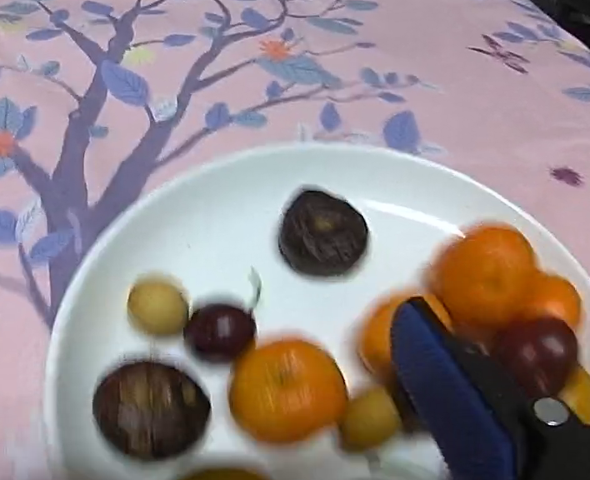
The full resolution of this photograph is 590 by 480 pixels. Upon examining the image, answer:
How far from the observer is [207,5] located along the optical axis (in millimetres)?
436

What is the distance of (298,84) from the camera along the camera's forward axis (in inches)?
14.62

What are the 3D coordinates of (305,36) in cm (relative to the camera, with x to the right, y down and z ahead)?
(1.4, -17.7, 42.6)

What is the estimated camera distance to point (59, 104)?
0.997 feet

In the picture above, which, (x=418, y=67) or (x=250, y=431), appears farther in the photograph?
(x=418, y=67)

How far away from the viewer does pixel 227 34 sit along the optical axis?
0.401 metres

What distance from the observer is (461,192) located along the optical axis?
277 millimetres

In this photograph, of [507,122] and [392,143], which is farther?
[507,122]

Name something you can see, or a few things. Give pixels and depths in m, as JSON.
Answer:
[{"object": "cherry", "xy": [222, 329], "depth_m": 0.192}, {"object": "white plate", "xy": [232, 186], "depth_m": 0.251}]

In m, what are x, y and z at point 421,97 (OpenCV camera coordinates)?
(0.106, -0.110, 0.398)

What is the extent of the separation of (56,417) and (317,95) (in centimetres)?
28.9

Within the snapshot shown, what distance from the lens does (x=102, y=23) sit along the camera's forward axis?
0.381 metres

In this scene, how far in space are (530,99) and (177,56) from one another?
0.323 metres

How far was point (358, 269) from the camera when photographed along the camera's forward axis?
0.257m

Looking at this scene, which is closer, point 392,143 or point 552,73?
point 392,143

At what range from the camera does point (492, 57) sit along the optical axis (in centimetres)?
48.2

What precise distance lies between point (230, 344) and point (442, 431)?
0.111m

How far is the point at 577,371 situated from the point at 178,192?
193 millimetres
